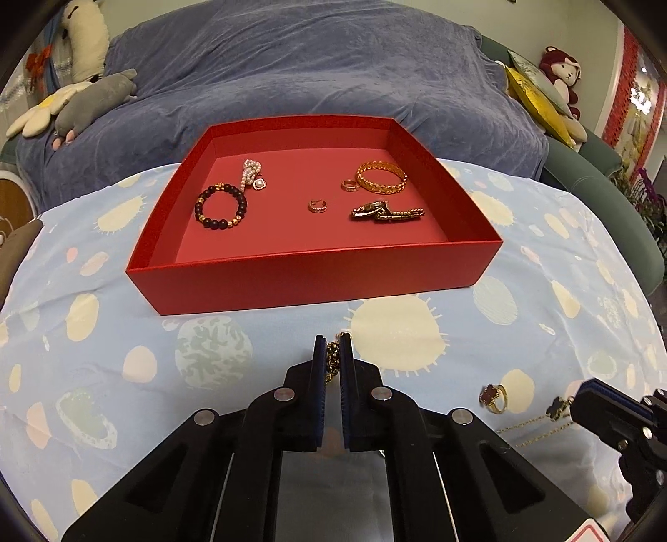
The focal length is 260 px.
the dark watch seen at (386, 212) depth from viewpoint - 219 millimeters
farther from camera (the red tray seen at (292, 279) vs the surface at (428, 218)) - The surface at (428, 218)
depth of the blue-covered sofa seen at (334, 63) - 747 millimeters
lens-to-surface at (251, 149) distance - 288 millimeters
